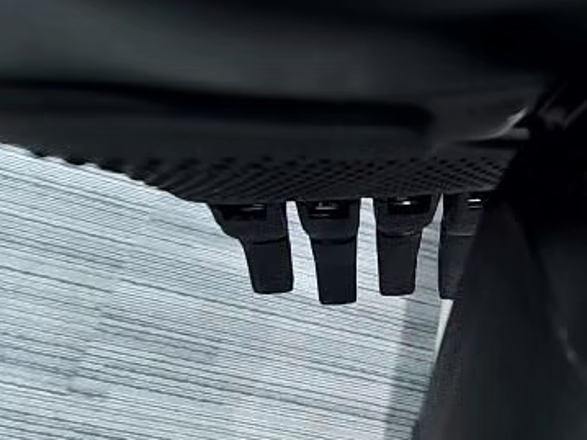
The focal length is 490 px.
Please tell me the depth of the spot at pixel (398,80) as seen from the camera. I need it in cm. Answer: 6.0 centimeters
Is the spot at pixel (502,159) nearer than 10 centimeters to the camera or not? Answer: Yes
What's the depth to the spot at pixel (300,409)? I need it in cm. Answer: 60.2 centimeters
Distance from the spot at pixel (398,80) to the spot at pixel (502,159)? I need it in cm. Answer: 2.5 centimeters
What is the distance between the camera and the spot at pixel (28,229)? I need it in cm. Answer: 64.6 centimeters
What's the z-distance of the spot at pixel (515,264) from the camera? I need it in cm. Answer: 6.3 centimeters
